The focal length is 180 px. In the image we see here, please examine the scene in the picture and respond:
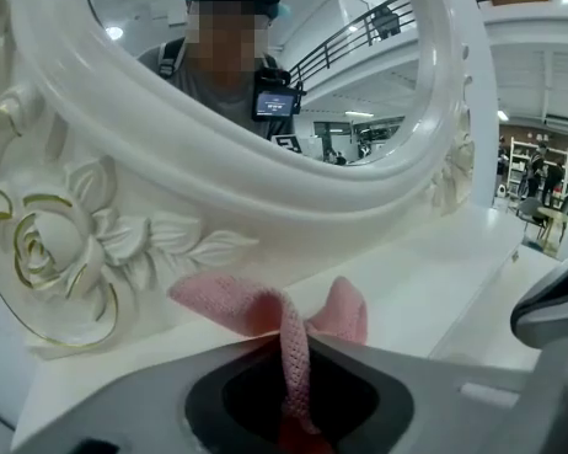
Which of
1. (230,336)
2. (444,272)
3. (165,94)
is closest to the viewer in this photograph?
(165,94)

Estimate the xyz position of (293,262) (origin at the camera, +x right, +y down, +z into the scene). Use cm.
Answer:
(0.9, 3.4, 17.2)

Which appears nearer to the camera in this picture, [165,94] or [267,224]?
[165,94]

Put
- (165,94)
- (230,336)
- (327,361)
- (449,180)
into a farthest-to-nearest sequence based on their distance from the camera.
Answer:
(449,180) > (230,336) > (165,94) > (327,361)

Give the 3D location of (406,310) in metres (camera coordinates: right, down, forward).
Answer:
(0.095, 0.064, 0.118)

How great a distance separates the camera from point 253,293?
0.095 metres

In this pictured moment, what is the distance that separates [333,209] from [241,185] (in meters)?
0.090

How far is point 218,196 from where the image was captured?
0.112 meters

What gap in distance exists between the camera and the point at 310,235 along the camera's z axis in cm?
17.1

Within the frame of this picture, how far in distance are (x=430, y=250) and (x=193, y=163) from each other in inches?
10.26

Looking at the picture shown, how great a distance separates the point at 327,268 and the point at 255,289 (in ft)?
0.372

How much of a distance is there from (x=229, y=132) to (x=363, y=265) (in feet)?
0.575

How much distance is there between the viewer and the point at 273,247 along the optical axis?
0.521ft

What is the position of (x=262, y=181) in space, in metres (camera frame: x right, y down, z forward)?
(-0.016, -0.035, 0.139)

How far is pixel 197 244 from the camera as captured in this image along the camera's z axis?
12.2 centimetres

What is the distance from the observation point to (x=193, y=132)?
107 mm

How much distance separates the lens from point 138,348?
0.110 metres

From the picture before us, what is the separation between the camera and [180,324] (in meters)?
0.135

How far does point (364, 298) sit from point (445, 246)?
6.17 inches

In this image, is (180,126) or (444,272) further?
(444,272)

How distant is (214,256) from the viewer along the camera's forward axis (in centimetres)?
13.7

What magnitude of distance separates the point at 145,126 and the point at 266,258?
0.436ft

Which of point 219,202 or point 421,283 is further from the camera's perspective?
point 421,283
